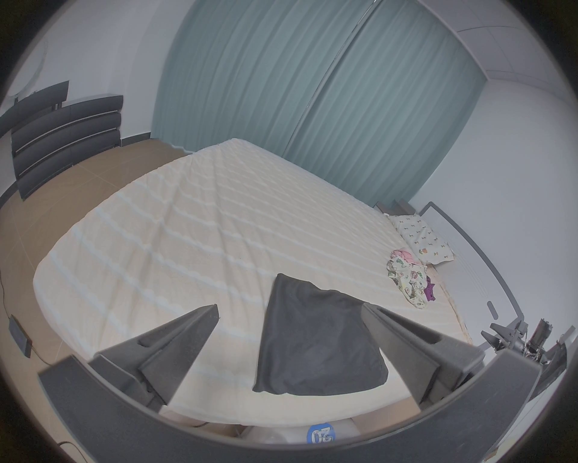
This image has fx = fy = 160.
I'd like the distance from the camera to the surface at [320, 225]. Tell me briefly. Close to 67.4 cm.
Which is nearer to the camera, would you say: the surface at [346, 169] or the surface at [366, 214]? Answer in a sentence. The nearer one is the surface at [366, 214].
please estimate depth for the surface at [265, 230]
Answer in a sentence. I'd say 48.0 cm.
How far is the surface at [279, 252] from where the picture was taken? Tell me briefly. Approximately 44.0 cm.
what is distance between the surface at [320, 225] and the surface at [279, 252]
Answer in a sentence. I'd say 29.9 cm.
